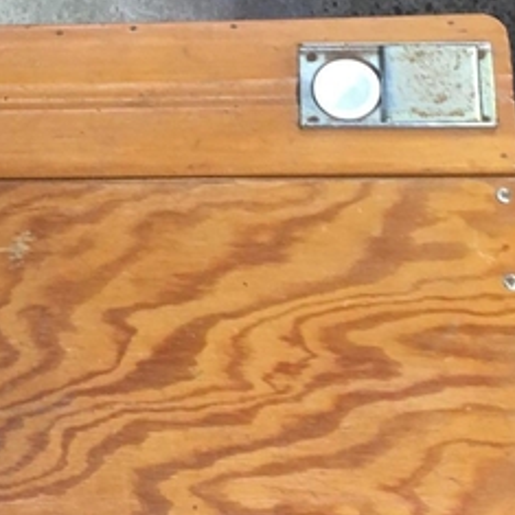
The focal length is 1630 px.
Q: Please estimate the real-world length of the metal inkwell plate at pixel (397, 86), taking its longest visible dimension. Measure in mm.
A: It's 124 mm long.
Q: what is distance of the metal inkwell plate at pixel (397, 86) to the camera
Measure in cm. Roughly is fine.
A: Around 105 cm.
